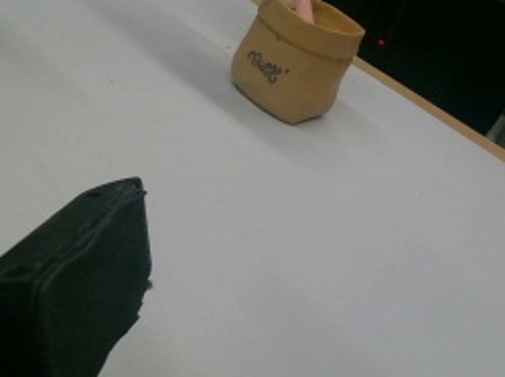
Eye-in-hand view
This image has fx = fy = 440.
(1) Give the depth of the tan pouch relative to the camera. (Unit: cm)
Solution: The camera is 30.5 centimetres from the tan pouch.
(2) What's the grasp width for the tan pouch (cm)?
Solution: It measures about 7.6 centimetres.
